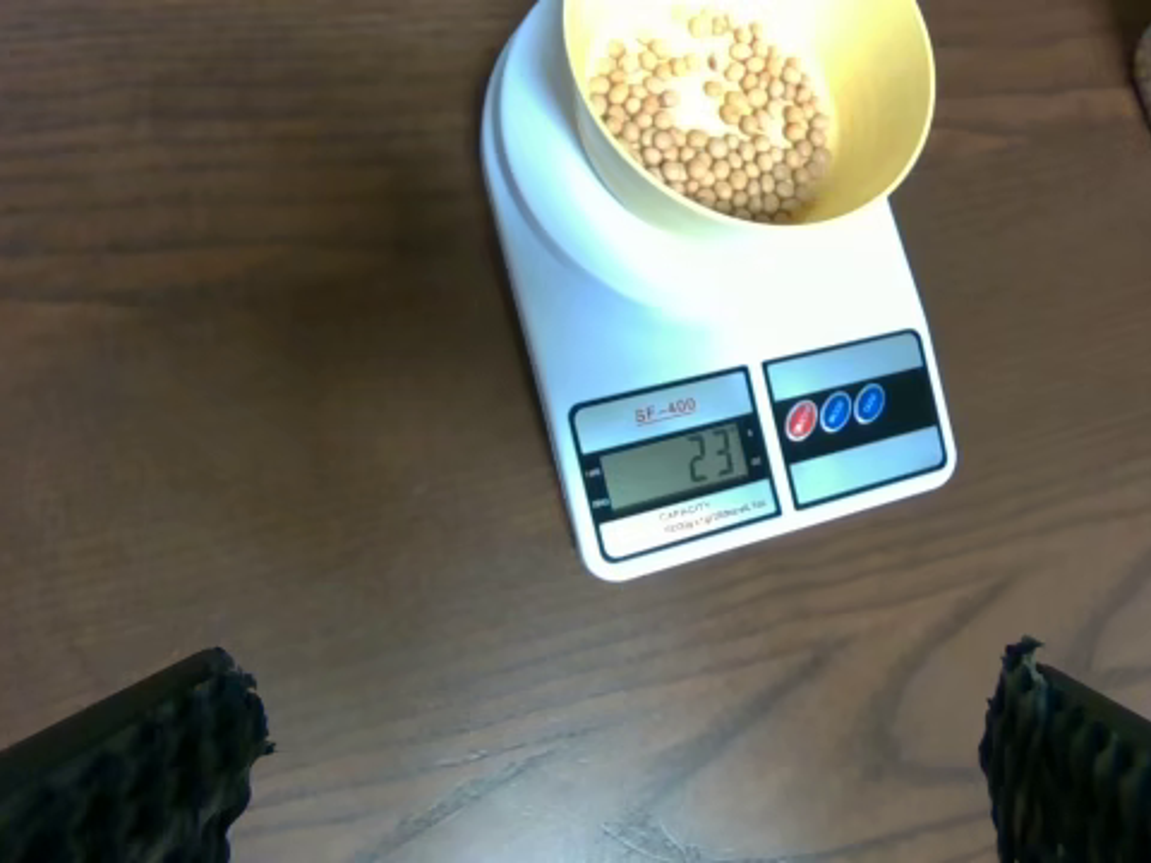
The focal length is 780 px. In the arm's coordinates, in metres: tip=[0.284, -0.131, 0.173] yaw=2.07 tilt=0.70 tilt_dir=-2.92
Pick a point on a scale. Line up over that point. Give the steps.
Scale: pixel (552, 286)
Going straight down, the gripper lands at: (503, 640)
Offset right in the picture ≈ 0.009 m
Offset up in the picture ≈ 0.119 m
Picture right, in the arm's axes = (cos(yaw), sin(yaw)) = (cos(2.07), sin(2.07)) = (-0.479, 0.878)
Picture up, in the arm's axes = (-sin(yaw), cos(yaw)) = (-0.878, -0.479)
Move = offset right × picture right + offset up × picture up = 0.009 × (-0.479, 0.878) + 0.119 × (-0.878, -0.479) = (-0.109, -0.049) m
Target = tip + move = (0.284, -0.131) + (-0.109, -0.049) = (0.175, -0.180) m
Distance to move = √((-0.109)² + (-0.049)²) = 0.120 m
Lined up already (within 0.02 m)? 0.120 ≥ 0.02, so no
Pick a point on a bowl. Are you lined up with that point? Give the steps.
Bowl: pixel (888, 97)
Going straight down, the gripper lands at: (503, 640)
Offset right in the picture ≈ 0.112 m
Offset up in the picture ≈ 0.179 m
Picture right, in the arm's axes = (cos(yaw), sin(yaw)) = (cos(2.07), sin(2.07)) = (-0.479, 0.878)
Picture up, in the arm's axes = (-sin(yaw), cos(yaw)) = (-0.878, -0.479)
Move = offset right × picture right + offset up × picture up = 0.112 × (-0.479, 0.878) + 0.179 × (-0.878, -0.479) = (-0.211, 0.013) m
Target = tip + move = (0.284, -0.131) + (-0.211, 0.013) = (0.073, -0.118) m
Distance to move = √((-0.211)² + 0.013²) = 0.211 m
Lined up (within 0.02 m)? 0.211 ≥ 0.02, so no
